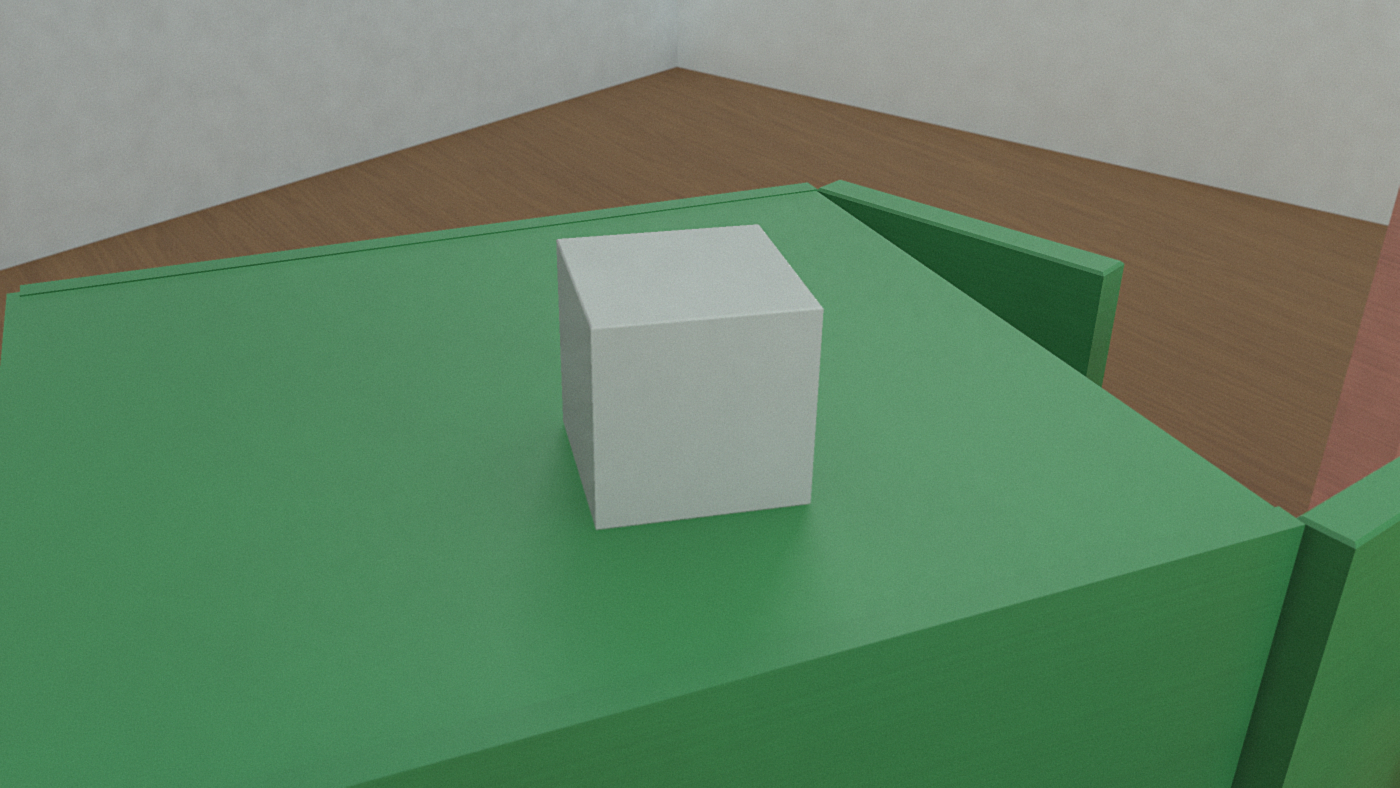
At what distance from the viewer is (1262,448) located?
211.6 centimetres

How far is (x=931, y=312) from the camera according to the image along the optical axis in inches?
14.77

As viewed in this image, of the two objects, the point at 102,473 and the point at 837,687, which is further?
the point at 102,473

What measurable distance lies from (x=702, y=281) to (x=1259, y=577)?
13.6 centimetres

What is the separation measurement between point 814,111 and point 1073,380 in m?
3.508

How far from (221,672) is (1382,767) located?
0.985ft

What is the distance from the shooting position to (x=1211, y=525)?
0.921 feet

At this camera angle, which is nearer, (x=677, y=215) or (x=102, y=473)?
(x=102, y=473)

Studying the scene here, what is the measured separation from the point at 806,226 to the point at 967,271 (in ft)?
0.183

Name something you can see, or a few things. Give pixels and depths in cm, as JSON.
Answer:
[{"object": "cube", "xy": [687, 373], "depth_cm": 26.3}]

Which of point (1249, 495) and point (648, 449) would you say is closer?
point (648, 449)

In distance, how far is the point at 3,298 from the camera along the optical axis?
254.2 centimetres

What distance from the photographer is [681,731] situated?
0.771ft

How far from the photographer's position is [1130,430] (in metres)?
0.317

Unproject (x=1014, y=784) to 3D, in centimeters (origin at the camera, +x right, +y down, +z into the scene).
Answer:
(6.8, 8.4, 28.2)

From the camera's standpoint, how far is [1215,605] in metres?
0.282

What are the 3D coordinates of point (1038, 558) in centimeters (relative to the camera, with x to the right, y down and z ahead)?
(7.0, 3.4, 27.0)

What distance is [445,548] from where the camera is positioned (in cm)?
27.0
